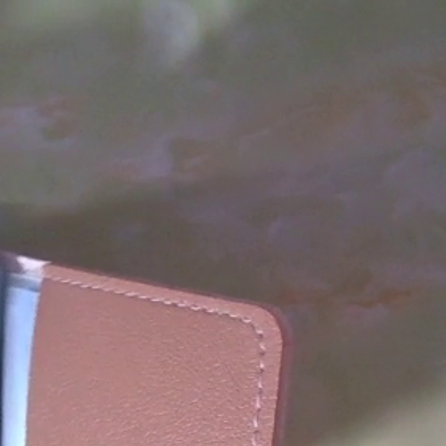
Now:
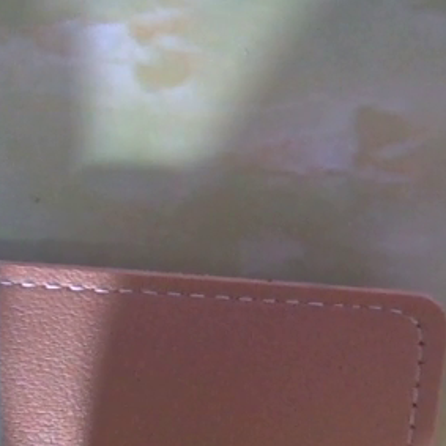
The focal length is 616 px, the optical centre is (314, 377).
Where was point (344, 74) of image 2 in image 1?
[160, 120]
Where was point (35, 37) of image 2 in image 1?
out of view
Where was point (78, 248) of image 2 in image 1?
[18, 236]
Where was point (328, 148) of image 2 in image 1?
[155, 164]
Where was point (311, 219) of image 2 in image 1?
[150, 207]
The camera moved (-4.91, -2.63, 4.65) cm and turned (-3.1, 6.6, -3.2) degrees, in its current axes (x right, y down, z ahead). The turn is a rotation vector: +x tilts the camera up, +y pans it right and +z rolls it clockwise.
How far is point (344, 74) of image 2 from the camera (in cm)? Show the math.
Same point in image 1: (160, 120)
Lens distortion: small
Corrected for the turn = (160, 120) rotated by (3.1, -6.6, 3.2) degrees = (94, 59)
Disparity in x = 94 - 344 = -250 px
Pixels from centre = 94 - 314 = -220 px
Depth = (focal length * move right - pixels from centre * move ahead) / disparity = (616 * (-4.91) - (-220) * 4.65) / (-250) = (-3024.56 - (-1023)) / (-250) = -2001.56 / (-250) = 8.0 cm
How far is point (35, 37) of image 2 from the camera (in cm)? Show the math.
Same point in image 1: out of view, so can't triangulate
Depth by eye ≈ 7.6 cm
